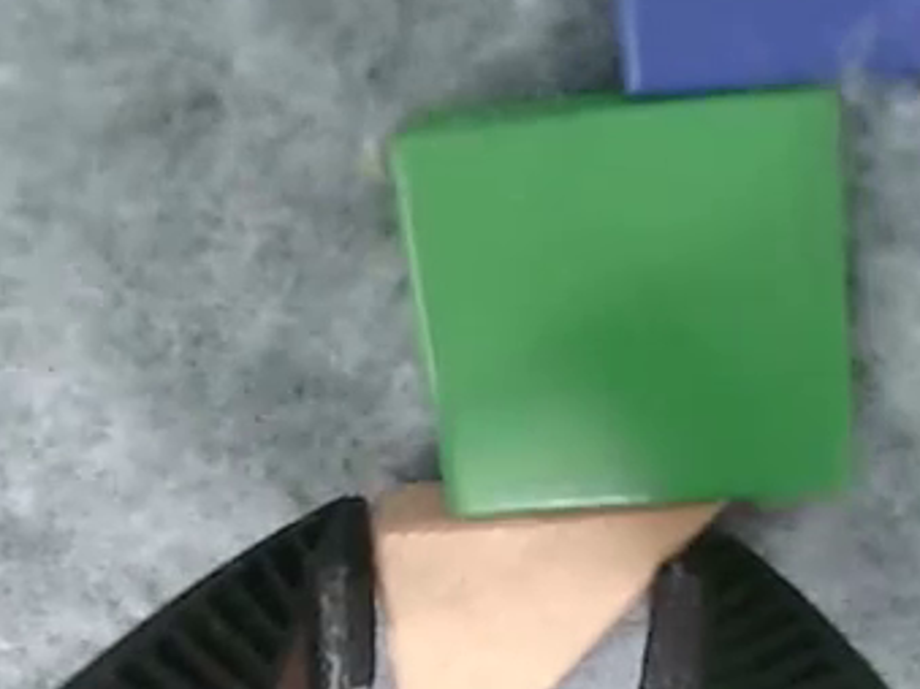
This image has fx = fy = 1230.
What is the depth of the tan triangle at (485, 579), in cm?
11.7
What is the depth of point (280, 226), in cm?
11.0
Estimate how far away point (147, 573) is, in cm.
12.9
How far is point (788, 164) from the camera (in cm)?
9.6
